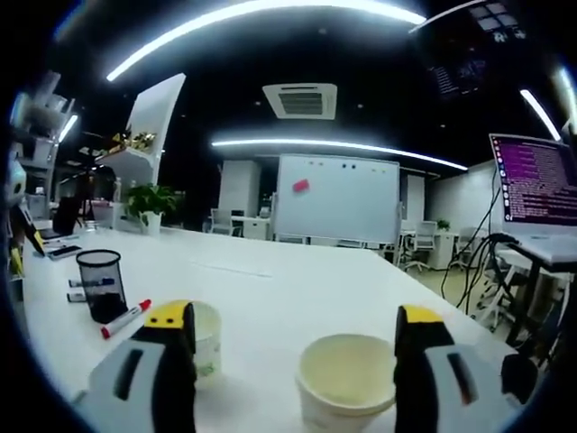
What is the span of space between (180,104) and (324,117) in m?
2.528

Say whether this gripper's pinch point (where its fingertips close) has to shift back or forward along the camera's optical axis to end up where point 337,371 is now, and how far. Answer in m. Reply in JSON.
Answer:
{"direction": "back", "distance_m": 0.043}

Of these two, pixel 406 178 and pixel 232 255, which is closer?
pixel 232 255

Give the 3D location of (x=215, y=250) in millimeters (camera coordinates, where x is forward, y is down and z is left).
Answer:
(763, 145, 351)

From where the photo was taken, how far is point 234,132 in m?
3.754

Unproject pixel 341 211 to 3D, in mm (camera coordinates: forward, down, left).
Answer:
(1300, -37, -307)

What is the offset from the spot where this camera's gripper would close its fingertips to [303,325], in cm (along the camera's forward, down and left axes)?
(15.0, 12.3, 0.1)

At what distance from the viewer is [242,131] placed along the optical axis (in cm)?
372.8

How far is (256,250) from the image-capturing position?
85.6 centimetres

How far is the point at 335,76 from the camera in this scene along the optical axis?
189.7cm

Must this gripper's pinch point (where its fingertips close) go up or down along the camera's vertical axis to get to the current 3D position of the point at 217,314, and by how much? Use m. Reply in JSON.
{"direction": "down", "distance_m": 0.037}

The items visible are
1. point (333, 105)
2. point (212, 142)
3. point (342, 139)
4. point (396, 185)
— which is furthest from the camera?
point (212, 142)

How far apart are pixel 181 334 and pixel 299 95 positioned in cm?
269.9

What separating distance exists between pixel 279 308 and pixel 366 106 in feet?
10.159

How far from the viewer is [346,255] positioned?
2.924ft

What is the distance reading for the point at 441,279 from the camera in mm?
2529

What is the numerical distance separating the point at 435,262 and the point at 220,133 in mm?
5415

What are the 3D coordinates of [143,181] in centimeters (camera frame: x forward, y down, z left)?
(111.6, -27.6, 120.5)

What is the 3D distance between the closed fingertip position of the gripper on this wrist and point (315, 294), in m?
0.312

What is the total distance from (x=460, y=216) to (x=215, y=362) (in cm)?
562.0

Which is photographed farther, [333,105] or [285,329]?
[333,105]

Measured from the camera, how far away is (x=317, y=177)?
133.0 centimetres

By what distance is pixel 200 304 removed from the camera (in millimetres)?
162

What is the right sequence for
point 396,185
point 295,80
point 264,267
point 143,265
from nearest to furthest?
1. point 143,265
2. point 264,267
3. point 396,185
4. point 295,80

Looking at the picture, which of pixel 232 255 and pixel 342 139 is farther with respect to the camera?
pixel 342 139

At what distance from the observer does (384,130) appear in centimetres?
313.7

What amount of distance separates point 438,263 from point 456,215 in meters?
1.965
